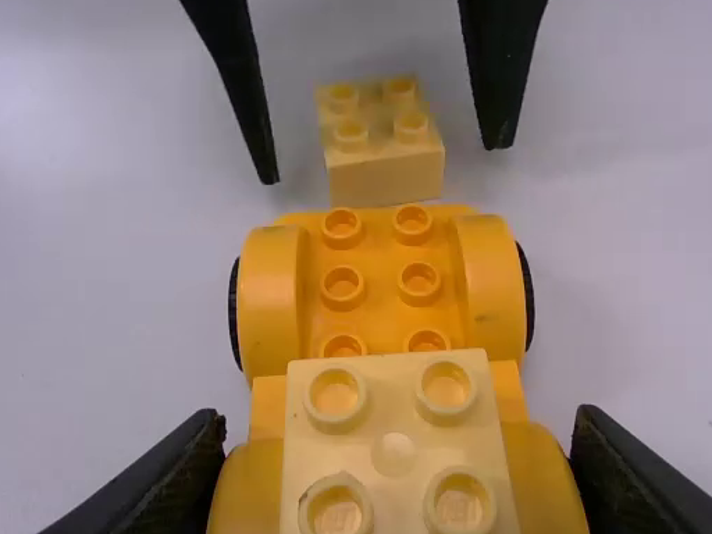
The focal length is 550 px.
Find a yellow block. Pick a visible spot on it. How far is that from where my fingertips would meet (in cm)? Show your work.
Where the fingertips would meet: pixel (401, 441), depth: about 9.5 cm
Yellow block: pixel (410, 277), depth: about 11.9 cm
Ahead = object depth - fingertip depth = 11.9 - 9.5 = 2.4 cm
Right of the fingertips: about 0.2 cm
Down from the fingertips: about -2.7 cm
Total distance = sqrt(ahead^2 + right^2 + down^2) = sqrt(2.4^2 + 0.2^2 + (-2.7)^2) = 3.6 cm
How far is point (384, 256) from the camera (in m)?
0.123
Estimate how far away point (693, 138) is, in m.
0.174
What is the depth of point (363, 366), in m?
0.087
